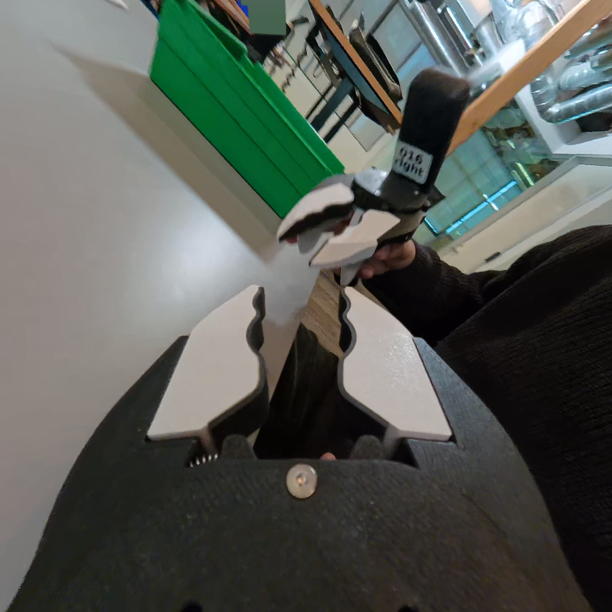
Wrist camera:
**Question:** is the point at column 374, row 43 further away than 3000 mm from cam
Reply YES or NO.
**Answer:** NO.

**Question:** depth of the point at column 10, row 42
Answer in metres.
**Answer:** 0.216 m.

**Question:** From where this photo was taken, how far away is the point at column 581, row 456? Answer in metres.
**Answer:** 0.160 m.

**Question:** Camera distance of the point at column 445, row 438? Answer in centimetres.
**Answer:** 6.2 cm.

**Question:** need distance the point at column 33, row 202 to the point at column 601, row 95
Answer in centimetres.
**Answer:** 416.2 cm.

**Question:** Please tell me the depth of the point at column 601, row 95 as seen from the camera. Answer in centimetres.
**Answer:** 240.6 cm.

